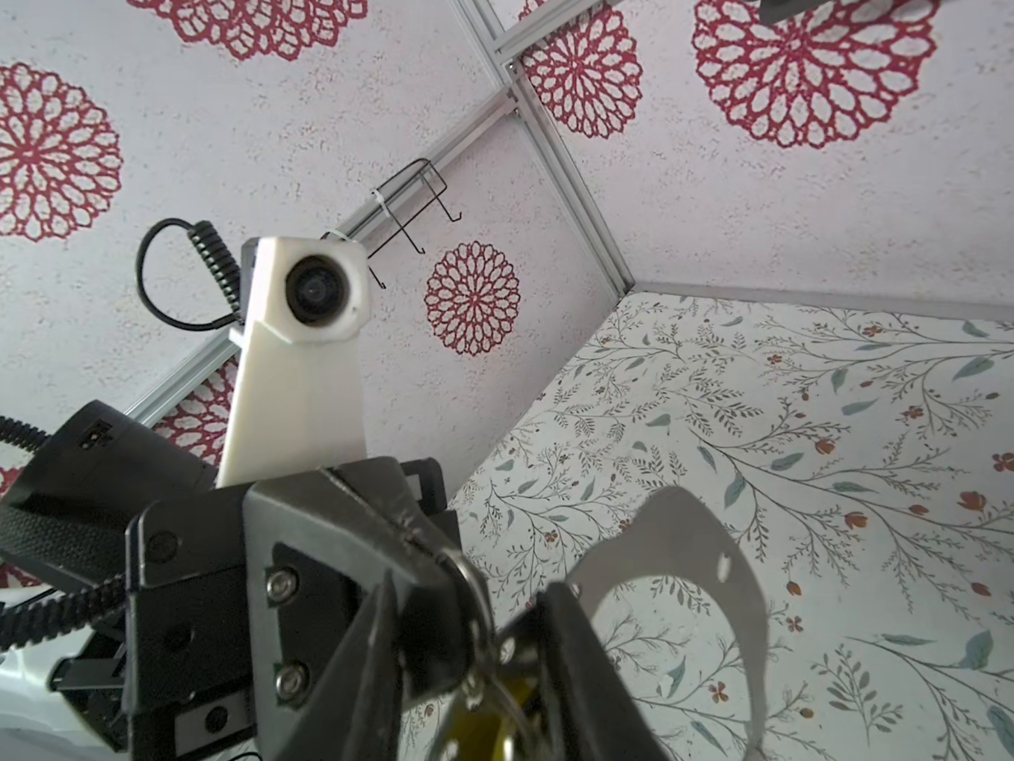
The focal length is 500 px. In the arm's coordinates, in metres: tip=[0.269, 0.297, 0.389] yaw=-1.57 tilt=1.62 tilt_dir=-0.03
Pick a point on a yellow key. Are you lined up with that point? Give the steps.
Yellow key: at (475, 737)
Where the gripper would land if lowered vertically: (467, 611)
Offset right in the picture ≈ -0.006 m
Offset up in the picture ≈ -0.013 m
Picture right, in the arm's axes = (cos(yaw), sin(yaw)) = (cos(-1.57), sin(-1.57)) = (0.001, -1.000)
Picture up, in the arm's axes = (-sin(yaw), cos(yaw)) = (1.000, 0.001)
Move = offset right × picture right + offset up × picture up = -0.006 × (0.001, -1.000) + (-0.013) × (1.000, 0.001) = (-0.013, 0.006) m
Target = tip + move = (0.269, 0.297) + (-0.013, 0.006) = (0.256, 0.303) m
Length of the move = √((-0.013)² + 0.006²) = 0.014 m
Lined up (within 0.02 m)? 0.014 < 0.02, so yes
